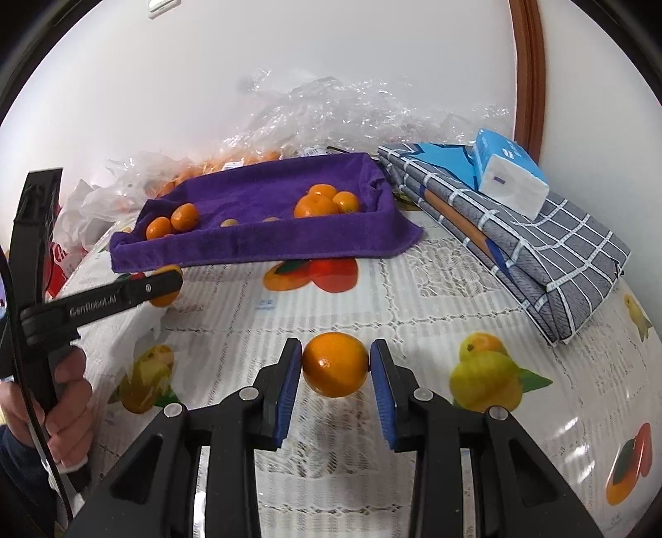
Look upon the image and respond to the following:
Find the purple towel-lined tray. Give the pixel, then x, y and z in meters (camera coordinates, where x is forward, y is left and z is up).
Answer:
[265, 244], at (0.227, 0.065, 0.034)

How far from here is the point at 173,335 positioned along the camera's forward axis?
0.588 feet

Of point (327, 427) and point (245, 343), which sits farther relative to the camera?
point (245, 343)

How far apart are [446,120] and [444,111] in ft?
0.09

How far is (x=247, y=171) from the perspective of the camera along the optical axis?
1.233 feet

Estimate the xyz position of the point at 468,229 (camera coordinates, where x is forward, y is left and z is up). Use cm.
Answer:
(21.0, -12.3, 4.8)

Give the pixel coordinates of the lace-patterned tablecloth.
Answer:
(413,297)

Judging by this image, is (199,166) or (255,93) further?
(199,166)

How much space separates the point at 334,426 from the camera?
12.3 centimetres

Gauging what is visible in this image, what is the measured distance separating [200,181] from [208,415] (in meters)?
0.43

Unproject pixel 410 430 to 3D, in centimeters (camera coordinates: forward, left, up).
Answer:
(6.6, -2.3, -4.6)

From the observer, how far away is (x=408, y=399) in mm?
76

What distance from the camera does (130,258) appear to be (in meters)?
0.24

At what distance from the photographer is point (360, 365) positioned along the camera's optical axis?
11.2 centimetres

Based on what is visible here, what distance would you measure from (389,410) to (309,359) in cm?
5.0

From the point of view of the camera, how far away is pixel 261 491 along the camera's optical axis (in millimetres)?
95

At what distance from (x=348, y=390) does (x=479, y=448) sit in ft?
0.21

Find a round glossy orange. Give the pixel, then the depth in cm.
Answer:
[335, 364], 10.9 cm

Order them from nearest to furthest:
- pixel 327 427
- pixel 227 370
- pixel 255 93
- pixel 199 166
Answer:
1. pixel 327 427
2. pixel 227 370
3. pixel 255 93
4. pixel 199 166

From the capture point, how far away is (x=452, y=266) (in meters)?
0.21
